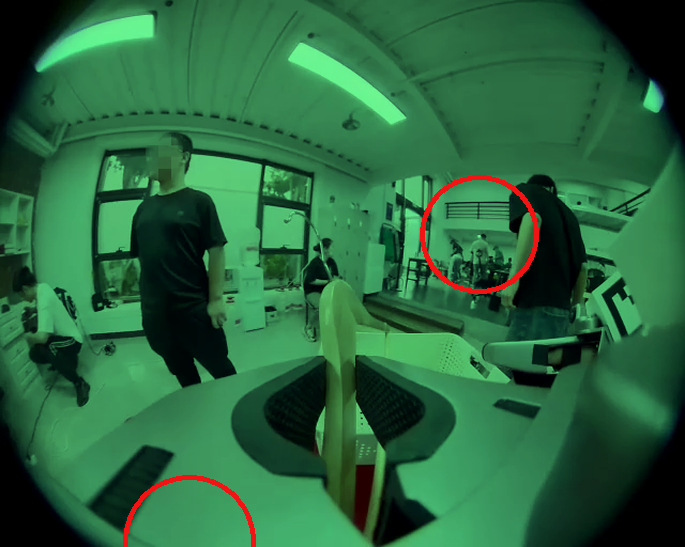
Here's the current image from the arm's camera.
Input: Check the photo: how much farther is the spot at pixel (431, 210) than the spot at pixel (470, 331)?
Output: ~355 centimetres
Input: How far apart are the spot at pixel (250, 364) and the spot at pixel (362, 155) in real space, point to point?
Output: ~363 centimetres
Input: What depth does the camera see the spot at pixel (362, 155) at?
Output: ~260 centimetres
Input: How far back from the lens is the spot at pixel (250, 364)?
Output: ~141 centimetres
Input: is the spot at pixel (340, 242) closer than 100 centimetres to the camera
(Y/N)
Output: N
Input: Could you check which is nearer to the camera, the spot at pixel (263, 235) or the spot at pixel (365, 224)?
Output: The spot at pixel (263, 235)
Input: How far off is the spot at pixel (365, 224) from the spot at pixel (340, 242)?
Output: ~71 centimetres
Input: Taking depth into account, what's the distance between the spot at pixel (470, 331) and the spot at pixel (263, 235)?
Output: ~382 centimetres
